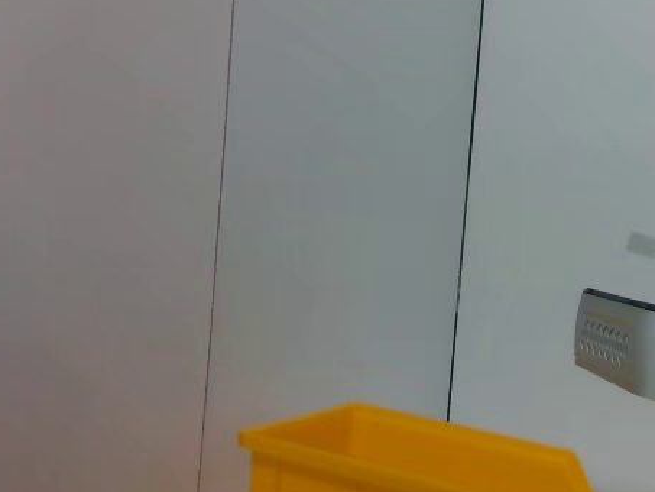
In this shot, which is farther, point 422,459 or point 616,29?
point 616,29

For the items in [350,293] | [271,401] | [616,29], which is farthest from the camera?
[616,29]

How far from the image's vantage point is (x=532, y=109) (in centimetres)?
93.6

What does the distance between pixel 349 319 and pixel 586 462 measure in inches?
12.06

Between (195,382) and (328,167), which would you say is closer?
(195,382)

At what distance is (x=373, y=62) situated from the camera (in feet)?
2.630

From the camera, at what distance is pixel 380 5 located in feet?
2.641

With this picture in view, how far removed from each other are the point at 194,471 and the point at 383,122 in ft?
1.184

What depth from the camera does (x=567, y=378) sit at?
0.912 m

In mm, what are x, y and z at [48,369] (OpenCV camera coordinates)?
(-167, 75, 542)

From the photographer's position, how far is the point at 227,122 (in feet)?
2.134

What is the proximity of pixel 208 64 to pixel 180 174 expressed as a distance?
8.2cm

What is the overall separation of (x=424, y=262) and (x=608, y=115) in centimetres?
24.1

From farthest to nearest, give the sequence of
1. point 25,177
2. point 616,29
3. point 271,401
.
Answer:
point 616,29
point 271,401
point 25,177

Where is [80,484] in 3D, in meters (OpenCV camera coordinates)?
(-0.156, 0.151, 0.571)

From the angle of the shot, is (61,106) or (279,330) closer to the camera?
(61,106)

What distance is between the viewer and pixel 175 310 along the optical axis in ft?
2.049

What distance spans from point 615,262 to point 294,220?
14.19 inches

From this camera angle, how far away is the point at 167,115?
1.972 ft

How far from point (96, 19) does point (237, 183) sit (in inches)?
6.54

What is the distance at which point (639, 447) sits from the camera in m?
0.871

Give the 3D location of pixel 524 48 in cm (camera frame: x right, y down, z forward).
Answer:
(21.2, -21.3, 94.3)

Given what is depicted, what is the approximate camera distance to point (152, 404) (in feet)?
2.016
